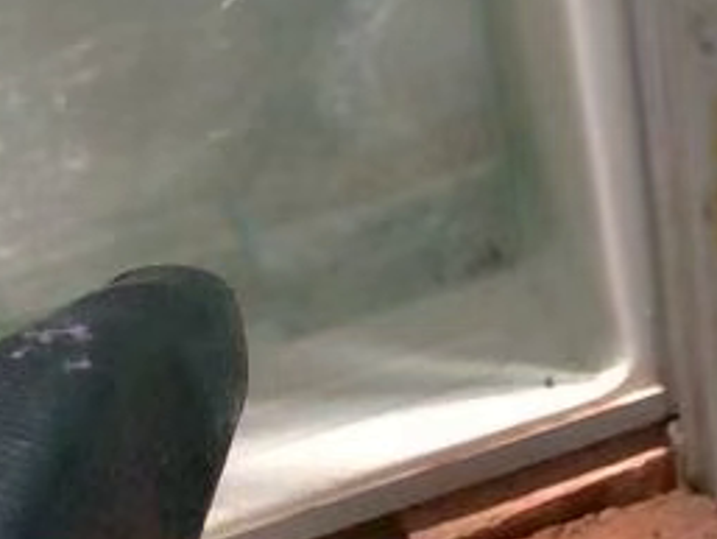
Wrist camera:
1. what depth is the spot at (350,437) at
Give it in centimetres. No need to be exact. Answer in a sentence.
The spot at (350,437) lies at roughly 46 centimetres from the camera.
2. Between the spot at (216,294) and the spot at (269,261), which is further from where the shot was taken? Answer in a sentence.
Looking at the spot at (269,261) and the spot at (216,294), the one further back is the spot at (269,261).
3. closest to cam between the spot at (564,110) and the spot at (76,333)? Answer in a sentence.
Weighing the spot at (564,110) against the spot at (76,333) for camera distance, the nearer is the spot at (76,333).
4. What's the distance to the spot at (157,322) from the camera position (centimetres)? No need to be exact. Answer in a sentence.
The camera is separated from the spot at (157,322) by 8 centimetres.
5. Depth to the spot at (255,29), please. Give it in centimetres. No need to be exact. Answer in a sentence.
By my estimate, the spot at (255,29) is 42 centimetres from the camera.
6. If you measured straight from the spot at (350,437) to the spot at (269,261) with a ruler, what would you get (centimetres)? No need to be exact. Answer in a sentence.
Going straight from the spot at (350,437) to the spot at (269,261) covers 8 centimetres.
